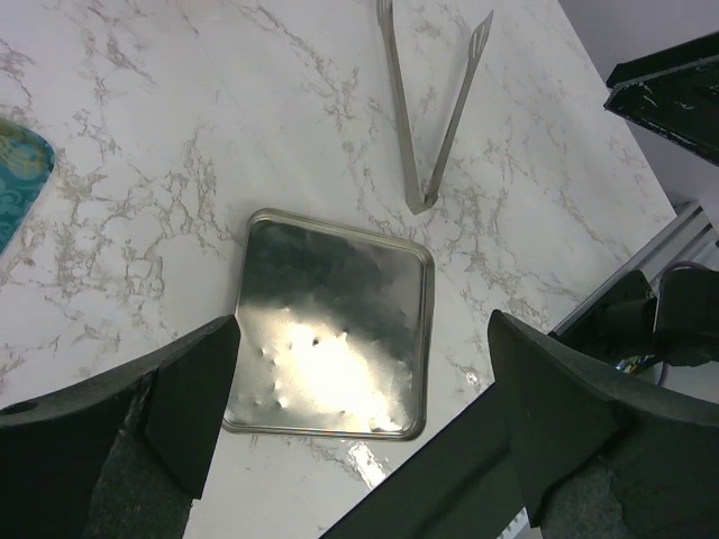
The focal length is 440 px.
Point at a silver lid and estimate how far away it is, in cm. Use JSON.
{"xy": [331, 326], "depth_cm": 39.2}
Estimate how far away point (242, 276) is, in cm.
36.9
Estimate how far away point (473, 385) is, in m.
0.44
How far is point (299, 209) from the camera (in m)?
0.40
